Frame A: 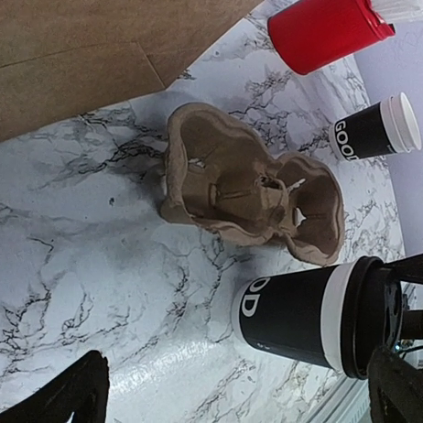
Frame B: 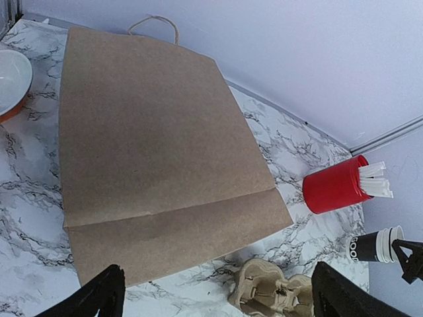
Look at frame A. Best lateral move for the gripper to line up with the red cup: right.
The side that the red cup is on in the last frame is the right.
